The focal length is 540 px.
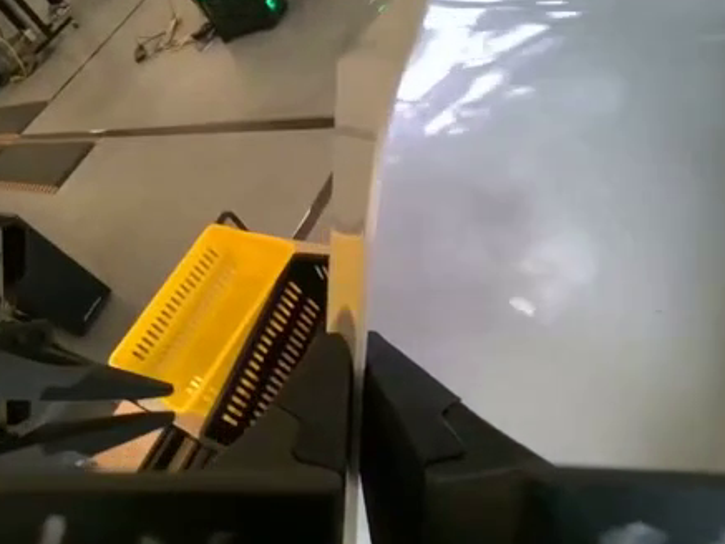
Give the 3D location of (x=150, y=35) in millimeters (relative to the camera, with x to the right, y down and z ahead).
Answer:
(-1443, -1611, 3448)

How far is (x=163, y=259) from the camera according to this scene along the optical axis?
204.5 centimetres

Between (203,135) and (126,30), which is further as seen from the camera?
(126,30)

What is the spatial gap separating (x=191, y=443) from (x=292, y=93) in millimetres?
2100

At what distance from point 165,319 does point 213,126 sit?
2226 mm

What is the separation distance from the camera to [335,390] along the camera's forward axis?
74 mm

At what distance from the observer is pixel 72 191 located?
267.8 centimetres

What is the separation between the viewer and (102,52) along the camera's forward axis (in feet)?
12.263

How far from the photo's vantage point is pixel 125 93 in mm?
3134

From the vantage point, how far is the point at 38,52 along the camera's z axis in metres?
4.012

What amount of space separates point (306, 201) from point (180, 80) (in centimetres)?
157.4

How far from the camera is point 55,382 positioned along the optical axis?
0.744 feet

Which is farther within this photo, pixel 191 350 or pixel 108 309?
pixel 108 309

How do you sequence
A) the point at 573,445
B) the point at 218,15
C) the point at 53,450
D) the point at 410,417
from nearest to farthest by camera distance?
the point at 410,417, the point at 573,445, the point at 53,450, the point at 218,15

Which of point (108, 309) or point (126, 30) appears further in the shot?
point (126, 30)

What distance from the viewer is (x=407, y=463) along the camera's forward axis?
6.9cm

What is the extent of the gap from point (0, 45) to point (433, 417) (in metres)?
4.960

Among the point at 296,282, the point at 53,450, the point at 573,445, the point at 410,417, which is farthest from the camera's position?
the point at 296,282

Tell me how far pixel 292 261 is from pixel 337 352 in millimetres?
327

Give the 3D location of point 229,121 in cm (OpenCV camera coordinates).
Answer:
(-63.6, -71.6, 248.2)

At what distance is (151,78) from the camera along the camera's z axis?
311.9 centimetres

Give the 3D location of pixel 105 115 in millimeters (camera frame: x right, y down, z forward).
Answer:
(-1554, -950, 3041)

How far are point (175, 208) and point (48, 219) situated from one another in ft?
2.993
